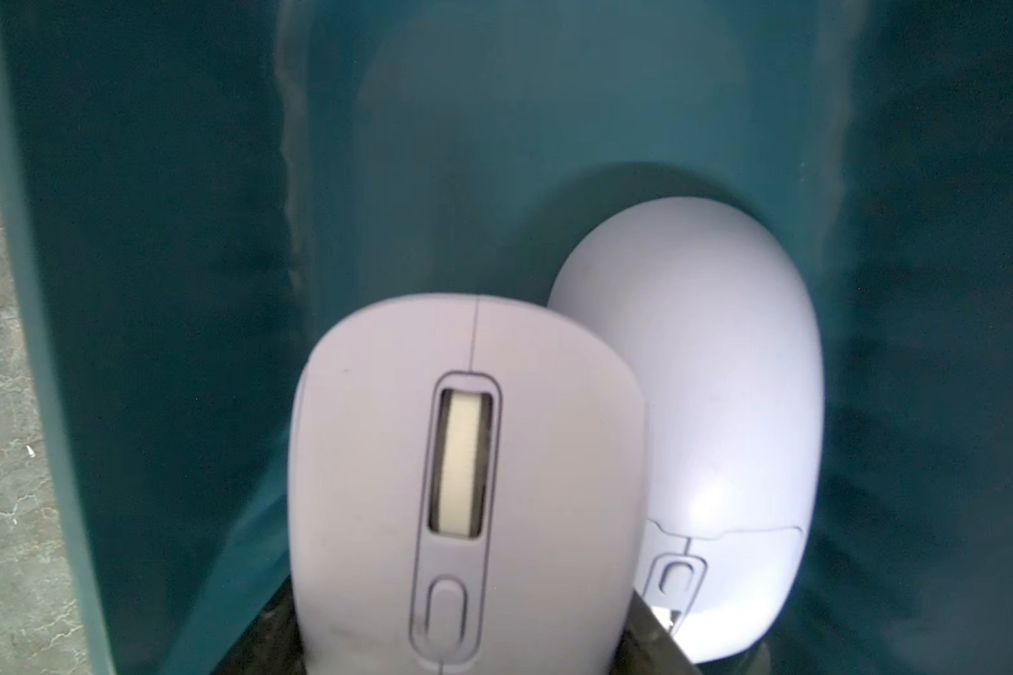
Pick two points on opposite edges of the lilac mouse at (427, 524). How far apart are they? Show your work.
Physical span ≈ 5.4 cm
Edges: (289, 524), (640, 524)
Span in pixels = 640 - 289 = 351 px
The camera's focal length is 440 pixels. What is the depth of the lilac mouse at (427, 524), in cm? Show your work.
Distance = focal length * physical span / span in pixels = 440 * 5.4 / 351 = 6.8 cm
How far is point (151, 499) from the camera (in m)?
0.090
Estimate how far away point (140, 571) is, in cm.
8.8
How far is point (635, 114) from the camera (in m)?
0.106
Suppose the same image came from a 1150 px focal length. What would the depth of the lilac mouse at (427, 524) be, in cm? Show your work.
Distance = focal length * physical span / span in pixels = 1150 * 5.4 / 351 = 17.7 cm
